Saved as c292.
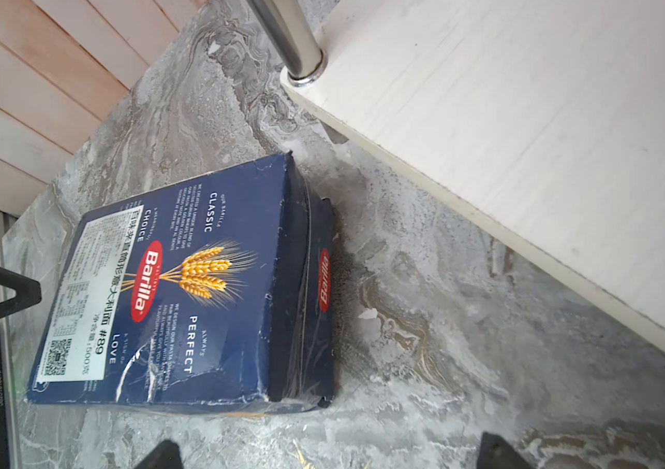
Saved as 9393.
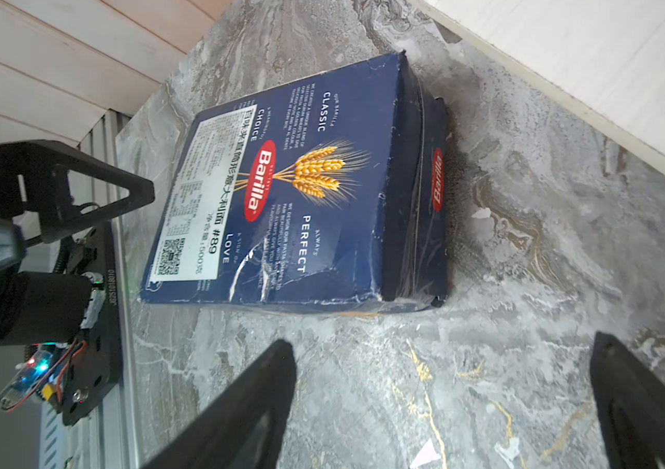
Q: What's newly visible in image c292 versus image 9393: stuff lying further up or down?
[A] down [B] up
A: [B] up
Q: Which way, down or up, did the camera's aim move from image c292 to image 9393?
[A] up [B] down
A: [B] down
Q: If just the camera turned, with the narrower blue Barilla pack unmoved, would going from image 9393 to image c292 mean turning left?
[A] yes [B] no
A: [B] no
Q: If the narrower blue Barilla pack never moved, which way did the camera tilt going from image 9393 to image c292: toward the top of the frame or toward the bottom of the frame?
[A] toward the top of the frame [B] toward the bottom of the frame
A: [A] toward the top of the frame
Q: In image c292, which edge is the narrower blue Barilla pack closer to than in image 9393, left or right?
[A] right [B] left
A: [B] left
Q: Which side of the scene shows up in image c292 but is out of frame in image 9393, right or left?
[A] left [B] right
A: [B] right
